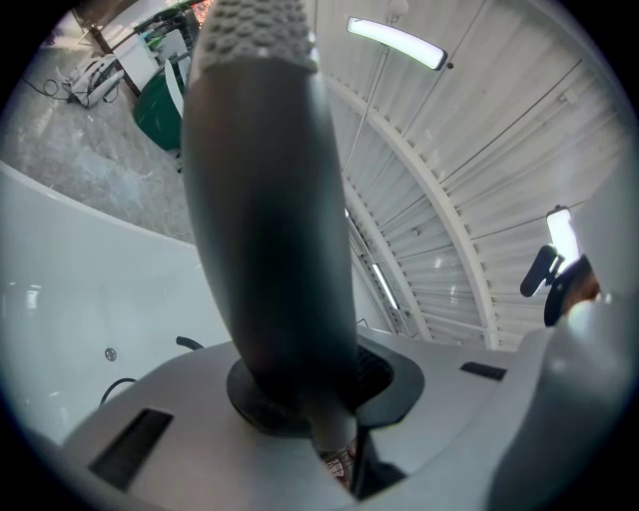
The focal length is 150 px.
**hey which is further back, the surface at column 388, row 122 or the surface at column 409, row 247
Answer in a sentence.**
Between the surface at column 388, row 122 and the surface at column 409, row 247, the greater distance from the camera belongs to the surface at column 409, row 247.

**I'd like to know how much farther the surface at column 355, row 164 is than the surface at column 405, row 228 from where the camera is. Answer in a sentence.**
Along the optical axis, the surface at column 355, row 164 is offset behind the surface at column 405, row 228 by 44 cm.

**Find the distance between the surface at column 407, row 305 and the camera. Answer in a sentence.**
The camera's distance to the surface at column 407, row 305 comes out to 274 cm.

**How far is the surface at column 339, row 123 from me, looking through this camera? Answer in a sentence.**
The camera is separated from the surface at column 339, row 123 by 238 cm.

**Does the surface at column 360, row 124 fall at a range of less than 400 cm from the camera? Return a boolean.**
True

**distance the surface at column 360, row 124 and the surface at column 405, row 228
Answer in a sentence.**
The real-world distance between the surface at column 360, row 124 and the surface at column 405, row 228 is approximately 182 cm.

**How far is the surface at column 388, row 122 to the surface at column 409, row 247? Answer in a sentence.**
The surface at column 388, row 122 and the surface at column 409, row 247 are 189 cm apart.

